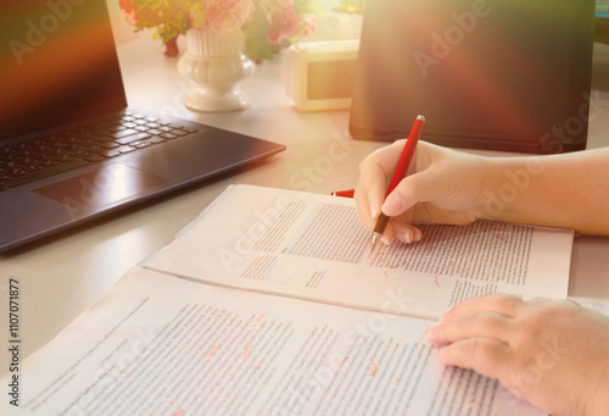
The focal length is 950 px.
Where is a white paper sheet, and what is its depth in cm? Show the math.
Pixel: (345, 255)
Edges: (155, 255), (568, 270)
Apparent size = √((568 − 155)² + (270 − 255)²) = 413 px
Actual size ≈ 29.4 cm
Depth = focal length × actual size ÷ apparent size = 950 × 29.4 ÷ 413 = 67.6 cm
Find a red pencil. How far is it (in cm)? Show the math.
Pixel: (400, 173)
Edges: (372, 250), (422, 116)
Apparent size = √((422 − 372)² + (250 − 116)²) = 143 px
Actual size ≈ 10.9 cm
Depth = focal length × actual size ÷ apparent size = 950 × 10.9 ÷ 143 = 72.4 cm
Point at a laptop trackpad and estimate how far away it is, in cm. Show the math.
Pixel: (100, 187)
Edges: (33, 192), (166, 179)
Apparent size = √((166 − 33)² + (192 − 179)²) = 134 px
Actual size ≈ 10.7 cm
Depth = focal length × actual size ÷ apparent size = 950 × 10.7 ÷ 134 = 75.9 cm
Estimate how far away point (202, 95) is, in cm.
102.2
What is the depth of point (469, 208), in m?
0.732
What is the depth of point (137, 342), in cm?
58.5
